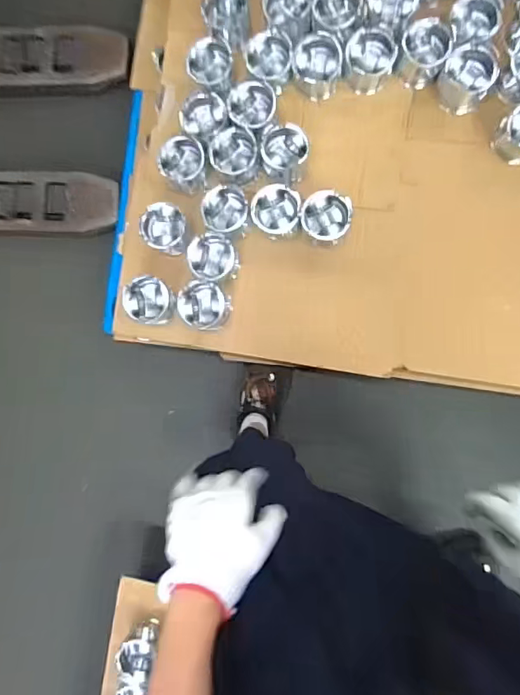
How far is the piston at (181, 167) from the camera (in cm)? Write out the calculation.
Endpoints: (183, 135), (183, 191)
Physical size ≈ 11.6 cm
Size in pixels = 191 - 135 = 56 px
Focal length ≈ 500 px
Depth = focal length × physical size / size in pixels = 500 × 11.6 / 56 = 103.6 cm
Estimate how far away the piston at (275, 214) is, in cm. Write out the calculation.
Endpoints: (276, 183), (276, 238)
Physical size ≈ 11.0 cm
Size in pixels = 238 - 183 = 55 px
Depth = focal length × physical size / size in pixels = 500 × 11.0 / 55 = 100.0 cm
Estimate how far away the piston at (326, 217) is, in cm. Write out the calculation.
Endpoints: (327, 190), (327, 245)
Physical size ≈ 10.8 cm
Size in pixels = 245 - 190 = 55 px
Depth = focal length × physical size / size in pixels = 500 × 10.8 / 55 = 98.2 cm
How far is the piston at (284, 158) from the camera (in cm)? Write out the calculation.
Endpoints: (289, 123), (289, 186)
Physical size ≈ 12.4 cm
Size in pixels = 186 - 123 = 63 px
Depth = focal length × physical size / size in pixels = 500 × 12.4 / 63 = 98.4 cm
